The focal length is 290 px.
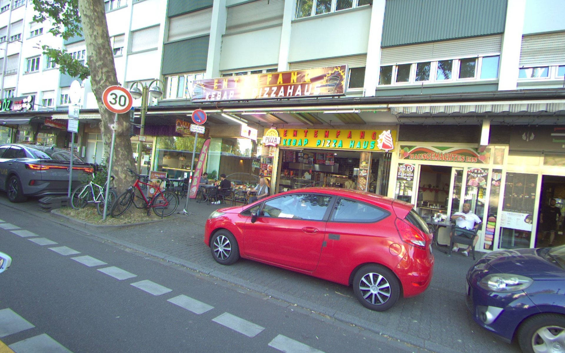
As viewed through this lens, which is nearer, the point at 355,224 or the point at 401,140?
the point at 355,224

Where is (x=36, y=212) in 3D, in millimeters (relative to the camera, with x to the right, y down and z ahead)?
(-6133, 677, 7187)

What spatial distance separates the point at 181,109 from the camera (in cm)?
1126

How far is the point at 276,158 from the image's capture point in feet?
37.1

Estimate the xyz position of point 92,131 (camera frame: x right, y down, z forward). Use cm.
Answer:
(-1188, -319, 1805)

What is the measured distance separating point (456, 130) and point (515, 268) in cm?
611

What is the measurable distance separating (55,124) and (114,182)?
15.1 meters

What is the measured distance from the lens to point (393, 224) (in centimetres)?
382

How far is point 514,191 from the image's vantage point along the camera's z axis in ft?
26.9

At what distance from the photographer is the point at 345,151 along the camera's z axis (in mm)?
10173

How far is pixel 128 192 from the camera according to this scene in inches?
272

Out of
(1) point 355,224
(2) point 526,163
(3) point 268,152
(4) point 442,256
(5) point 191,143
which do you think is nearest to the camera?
(1) point 355,224

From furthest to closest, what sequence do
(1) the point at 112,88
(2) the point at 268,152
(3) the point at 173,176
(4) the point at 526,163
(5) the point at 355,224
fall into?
(3) the point at 173,176 > (2) the point at 268,152 > (4) the point at 526,163 > (1) the point at 112,88 > (5) the point at 355,224

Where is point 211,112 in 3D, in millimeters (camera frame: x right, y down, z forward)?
(-2525, -2422, 10183)

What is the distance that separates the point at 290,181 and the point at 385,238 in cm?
1123

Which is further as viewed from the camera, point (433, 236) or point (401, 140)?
point (401, 140)

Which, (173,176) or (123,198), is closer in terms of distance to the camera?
(123,198)

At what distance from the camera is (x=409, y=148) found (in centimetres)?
895

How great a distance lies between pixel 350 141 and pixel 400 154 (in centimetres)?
165

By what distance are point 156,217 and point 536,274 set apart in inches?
297

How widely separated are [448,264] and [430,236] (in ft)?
10.6

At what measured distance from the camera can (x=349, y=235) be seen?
3905mm

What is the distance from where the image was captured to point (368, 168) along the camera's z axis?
9.62 meters
